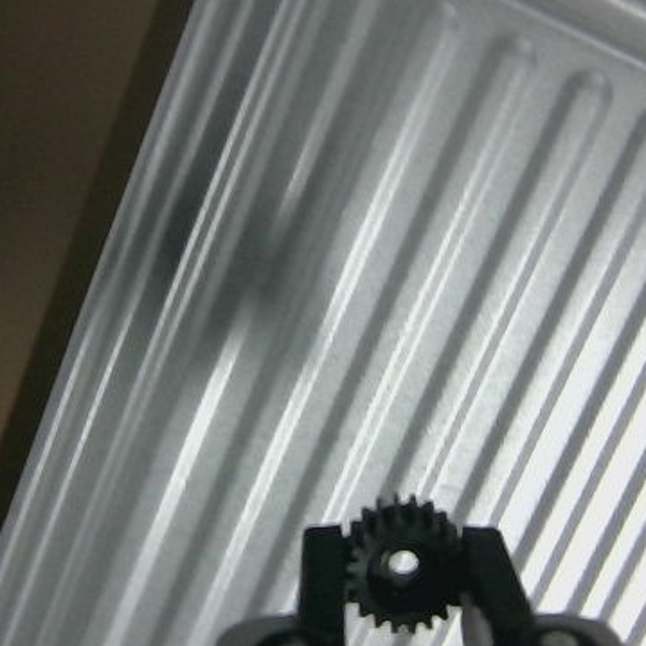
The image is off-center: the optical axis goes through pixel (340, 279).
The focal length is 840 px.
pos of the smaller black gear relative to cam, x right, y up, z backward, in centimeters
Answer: 1.1, -4.6, -14.7
